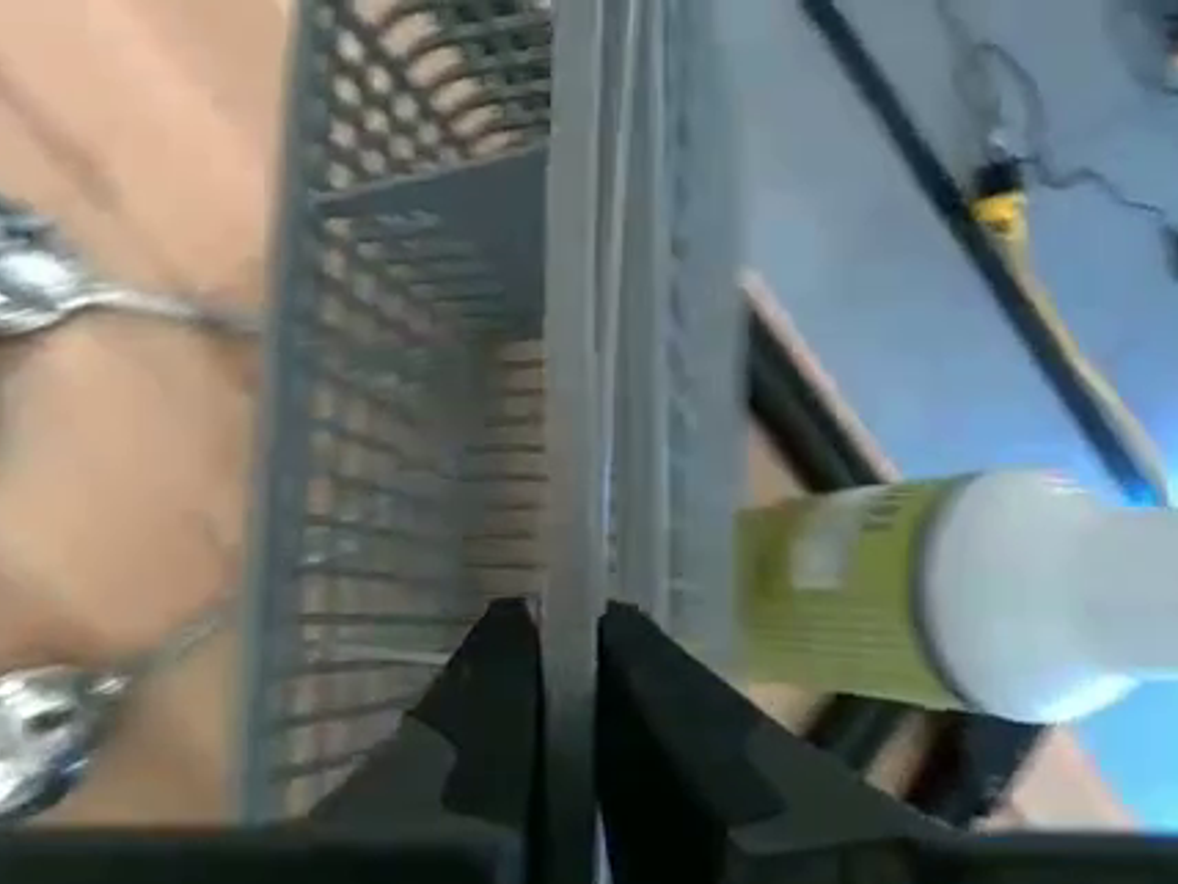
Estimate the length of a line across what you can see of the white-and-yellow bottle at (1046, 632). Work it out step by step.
True size ≈ 6.0 cm
Opposite edges: (1038, 721), (1061, 480)
Apparent size = √((1061 − 1038)² + (721 − 480)²) = 242 px
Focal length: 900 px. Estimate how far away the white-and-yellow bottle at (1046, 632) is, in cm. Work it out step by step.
Distance from the camera = focal length × true size ÷ apparent size = 900 × 6.0 ÷ 242 = 22.3 cm
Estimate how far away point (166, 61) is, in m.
0.248
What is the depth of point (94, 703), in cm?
22.8
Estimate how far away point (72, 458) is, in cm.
23.2
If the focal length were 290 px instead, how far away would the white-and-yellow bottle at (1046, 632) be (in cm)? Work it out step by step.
Distance from the camera = focal length × true size ÷ apparent size = 290 × 6.0 ÷ 242 = 7.2 cm
